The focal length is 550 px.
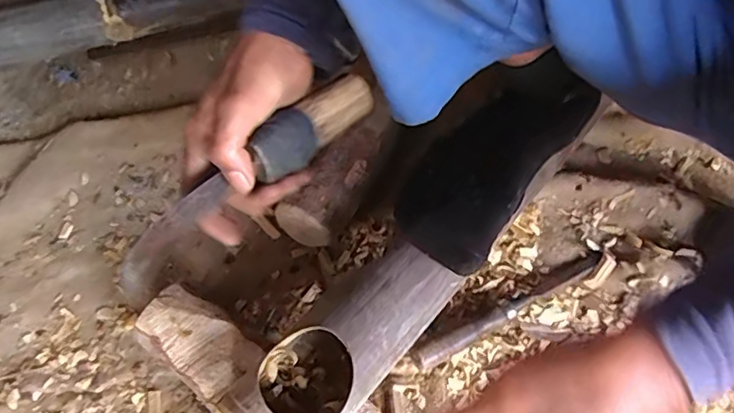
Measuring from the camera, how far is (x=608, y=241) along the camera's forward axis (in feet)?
1.924

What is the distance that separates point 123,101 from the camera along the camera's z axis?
675mm

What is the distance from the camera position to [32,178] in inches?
23.75

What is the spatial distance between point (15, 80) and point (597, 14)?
0.686 metres

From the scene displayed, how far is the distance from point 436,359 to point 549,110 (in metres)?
0.240

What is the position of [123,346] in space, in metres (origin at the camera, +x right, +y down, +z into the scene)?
(-0.239, 0.138, 0.537)

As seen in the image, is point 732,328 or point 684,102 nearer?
point 732,328

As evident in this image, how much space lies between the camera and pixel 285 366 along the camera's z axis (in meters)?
0.451

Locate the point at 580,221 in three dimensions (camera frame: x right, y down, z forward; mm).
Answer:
(229, 16, 597)

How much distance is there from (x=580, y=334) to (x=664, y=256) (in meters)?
0.122

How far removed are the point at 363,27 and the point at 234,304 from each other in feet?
1.165

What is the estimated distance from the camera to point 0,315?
1.802ft

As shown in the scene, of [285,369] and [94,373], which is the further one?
[94,373]

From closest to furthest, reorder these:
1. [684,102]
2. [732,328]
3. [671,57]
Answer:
[732,328] < [671,57] < [684,102]

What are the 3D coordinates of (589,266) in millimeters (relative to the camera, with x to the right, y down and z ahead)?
(228, 61, 570)

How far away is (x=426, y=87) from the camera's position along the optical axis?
13.84 inches

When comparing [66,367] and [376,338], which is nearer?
[376,338]

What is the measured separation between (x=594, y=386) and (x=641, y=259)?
370 millimetres

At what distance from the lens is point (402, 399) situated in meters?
0.511

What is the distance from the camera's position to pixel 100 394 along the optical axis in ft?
1.694

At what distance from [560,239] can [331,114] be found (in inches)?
11.85

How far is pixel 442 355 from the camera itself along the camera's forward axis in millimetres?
505

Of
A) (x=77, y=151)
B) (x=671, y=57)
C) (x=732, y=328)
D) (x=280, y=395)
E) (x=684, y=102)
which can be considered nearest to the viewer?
(x=732, y=328)
